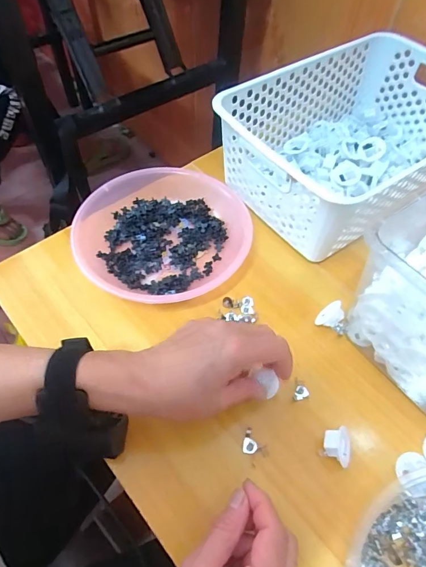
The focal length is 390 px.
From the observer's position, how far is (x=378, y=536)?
29.1 cm

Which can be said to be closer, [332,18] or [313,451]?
[313,451]

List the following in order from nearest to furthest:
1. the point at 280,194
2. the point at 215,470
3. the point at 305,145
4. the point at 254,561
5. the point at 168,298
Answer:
1. the point at 254,561
2. the point at 215,470
3. the point at 168,298
4. the point at 280,194
5. the point at 305,145

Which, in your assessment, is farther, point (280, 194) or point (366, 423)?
point (280, 194)

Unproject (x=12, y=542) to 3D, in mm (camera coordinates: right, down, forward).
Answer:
(-227, 294, 431)

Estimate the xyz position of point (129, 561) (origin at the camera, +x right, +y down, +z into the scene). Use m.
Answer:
(-0.091, 0.304, 0.414)

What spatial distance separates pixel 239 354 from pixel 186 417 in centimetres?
6.3

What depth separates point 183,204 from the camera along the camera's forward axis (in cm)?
48.7

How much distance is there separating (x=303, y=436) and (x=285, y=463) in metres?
0.030

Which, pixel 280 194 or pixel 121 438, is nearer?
pixel 121 438

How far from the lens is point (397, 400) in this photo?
0.368 meters

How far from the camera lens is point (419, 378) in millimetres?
340

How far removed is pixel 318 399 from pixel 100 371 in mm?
207

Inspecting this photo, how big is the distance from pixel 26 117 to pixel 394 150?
24.80 inches

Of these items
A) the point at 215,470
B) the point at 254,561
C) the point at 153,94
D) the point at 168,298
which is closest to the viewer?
the point at 254,561

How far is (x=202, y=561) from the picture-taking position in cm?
24.5

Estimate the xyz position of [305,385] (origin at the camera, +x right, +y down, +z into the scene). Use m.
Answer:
(0.089, 0.099, 0.371)

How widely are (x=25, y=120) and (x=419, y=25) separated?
25.85 inches

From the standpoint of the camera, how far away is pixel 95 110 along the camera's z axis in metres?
0.600

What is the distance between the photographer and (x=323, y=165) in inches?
20.39

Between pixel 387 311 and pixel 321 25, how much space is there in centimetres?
54.1

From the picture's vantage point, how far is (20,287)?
42.3 centimetres

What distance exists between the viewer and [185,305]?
16.53 inches
